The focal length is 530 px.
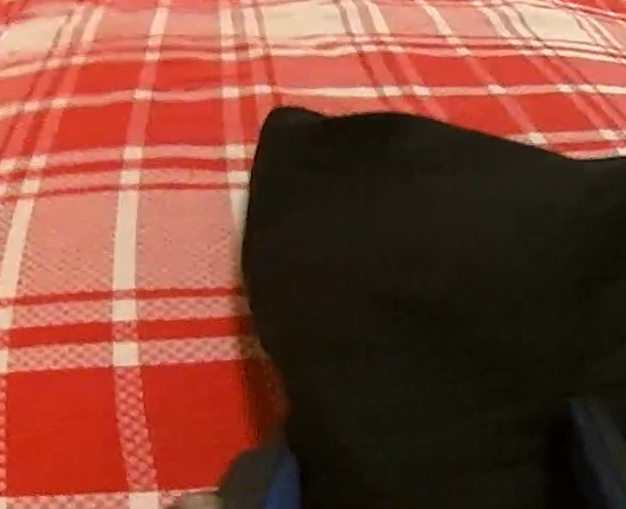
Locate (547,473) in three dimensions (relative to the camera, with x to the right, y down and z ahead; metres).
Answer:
(0.049, 0.048, 0.099)

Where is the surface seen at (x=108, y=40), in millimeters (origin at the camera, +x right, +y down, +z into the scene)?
(-114, -111, 251)

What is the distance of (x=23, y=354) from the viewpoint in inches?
5.09

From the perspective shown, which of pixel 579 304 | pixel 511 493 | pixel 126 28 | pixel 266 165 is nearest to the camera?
pixel 511 493

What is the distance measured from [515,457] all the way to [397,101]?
167 mm

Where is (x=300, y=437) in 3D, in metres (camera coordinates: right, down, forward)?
(-0.004, 0.038, 0.106)

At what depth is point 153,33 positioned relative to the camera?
0.257 meters

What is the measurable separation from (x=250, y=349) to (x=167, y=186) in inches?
2.78

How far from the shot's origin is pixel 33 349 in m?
0.131

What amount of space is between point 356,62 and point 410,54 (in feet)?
0.102

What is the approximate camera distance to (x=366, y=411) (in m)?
0.106

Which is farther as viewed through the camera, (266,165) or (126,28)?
(126,28)

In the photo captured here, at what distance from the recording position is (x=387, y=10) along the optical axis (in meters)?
0.293

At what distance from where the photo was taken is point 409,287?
0.122 meters

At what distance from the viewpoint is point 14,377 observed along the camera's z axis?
0.408 ft

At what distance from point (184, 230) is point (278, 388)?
6.2 centimetres

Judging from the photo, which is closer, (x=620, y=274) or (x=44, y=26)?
(x=620, y=274)

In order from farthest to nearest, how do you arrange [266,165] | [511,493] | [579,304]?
[266,165] → [579,304] → [511,493]

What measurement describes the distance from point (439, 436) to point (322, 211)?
0.067 metres

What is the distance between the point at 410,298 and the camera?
0.119 meters

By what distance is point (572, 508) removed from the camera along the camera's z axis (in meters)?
0.092

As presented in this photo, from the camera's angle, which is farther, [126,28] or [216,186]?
[126,28]

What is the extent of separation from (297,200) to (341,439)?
0.068 meters
